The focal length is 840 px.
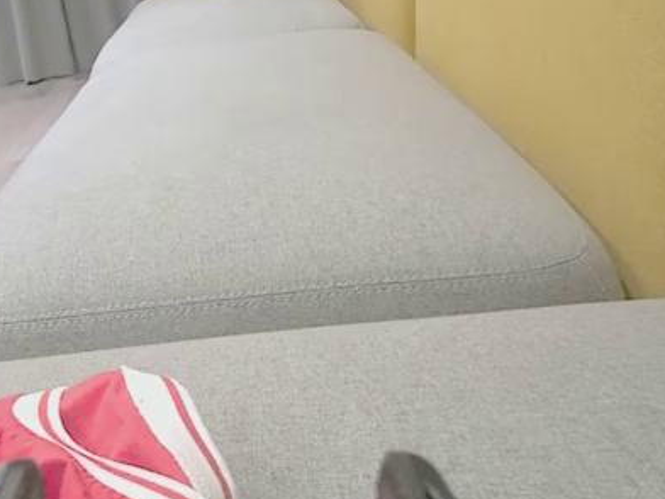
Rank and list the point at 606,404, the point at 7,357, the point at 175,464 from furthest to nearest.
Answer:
the point at 7,357 > the point at 606,404 > the point at 175,464

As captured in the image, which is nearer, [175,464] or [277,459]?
[175,464]

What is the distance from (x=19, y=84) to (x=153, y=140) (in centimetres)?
297.1

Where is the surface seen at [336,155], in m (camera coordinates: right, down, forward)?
(0.001, -0.083, 0.802)

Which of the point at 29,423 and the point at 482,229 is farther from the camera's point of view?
the point at 482,229

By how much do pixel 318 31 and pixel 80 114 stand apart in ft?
1.88

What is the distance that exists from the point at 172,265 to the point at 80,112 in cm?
61.7

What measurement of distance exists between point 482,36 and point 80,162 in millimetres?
548

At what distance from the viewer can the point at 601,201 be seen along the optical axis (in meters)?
0.75

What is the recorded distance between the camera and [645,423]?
0.36 m

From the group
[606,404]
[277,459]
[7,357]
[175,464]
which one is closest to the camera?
[175,464]

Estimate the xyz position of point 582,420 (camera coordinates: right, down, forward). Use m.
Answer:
(0.104, 0.072, 0.363)

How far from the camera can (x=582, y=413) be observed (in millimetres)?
368

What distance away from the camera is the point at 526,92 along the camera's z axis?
95.6cm

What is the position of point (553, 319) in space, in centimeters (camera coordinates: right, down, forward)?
(11.9, 4.0, 48.0)

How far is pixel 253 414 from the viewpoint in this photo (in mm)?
370

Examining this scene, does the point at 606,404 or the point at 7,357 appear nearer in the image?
the point at 606,404

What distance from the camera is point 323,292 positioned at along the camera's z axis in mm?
615

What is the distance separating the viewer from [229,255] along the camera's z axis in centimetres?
64.3

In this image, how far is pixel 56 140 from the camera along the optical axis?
103.8 centimetres

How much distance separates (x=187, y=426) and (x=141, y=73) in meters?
1.12

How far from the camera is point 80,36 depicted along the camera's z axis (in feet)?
11.95

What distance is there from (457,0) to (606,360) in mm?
957
